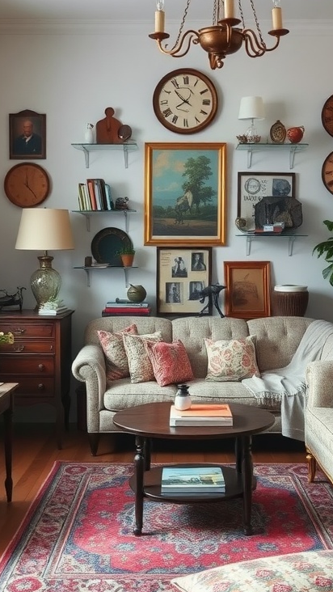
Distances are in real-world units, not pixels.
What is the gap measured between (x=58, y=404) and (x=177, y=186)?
1.88 meters

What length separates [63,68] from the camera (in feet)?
18.4

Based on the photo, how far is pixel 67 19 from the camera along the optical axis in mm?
5466

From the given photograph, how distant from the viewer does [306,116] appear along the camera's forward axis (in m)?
5.56

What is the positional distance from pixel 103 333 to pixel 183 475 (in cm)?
163

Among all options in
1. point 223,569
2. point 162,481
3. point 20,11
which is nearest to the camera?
point 223,569

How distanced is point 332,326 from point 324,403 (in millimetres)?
1084

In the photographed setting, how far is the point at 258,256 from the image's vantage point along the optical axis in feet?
18.5

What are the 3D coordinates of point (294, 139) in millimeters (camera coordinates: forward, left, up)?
(5399, -956, 1168)

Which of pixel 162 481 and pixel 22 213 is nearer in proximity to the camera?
pixel 162 481

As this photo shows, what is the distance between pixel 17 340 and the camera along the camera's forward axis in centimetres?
508

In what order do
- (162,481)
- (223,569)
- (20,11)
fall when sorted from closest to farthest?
(223,569), (162,481), (20,11)

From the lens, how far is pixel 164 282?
223 inches

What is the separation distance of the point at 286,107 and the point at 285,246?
3.50 ft

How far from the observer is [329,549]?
3298 mm

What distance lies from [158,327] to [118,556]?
225 centimetres

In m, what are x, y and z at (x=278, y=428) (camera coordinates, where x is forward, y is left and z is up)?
(4.71, -0.72, -0.85)

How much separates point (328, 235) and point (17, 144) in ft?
8.24

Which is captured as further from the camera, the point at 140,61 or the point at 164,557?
the point at 140,61

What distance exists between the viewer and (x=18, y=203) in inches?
222

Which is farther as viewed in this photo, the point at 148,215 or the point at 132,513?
the point at 148,215

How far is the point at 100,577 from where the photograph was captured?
3087mm

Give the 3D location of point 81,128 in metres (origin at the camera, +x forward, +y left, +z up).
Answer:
(5.61, 0.66, 1.29)
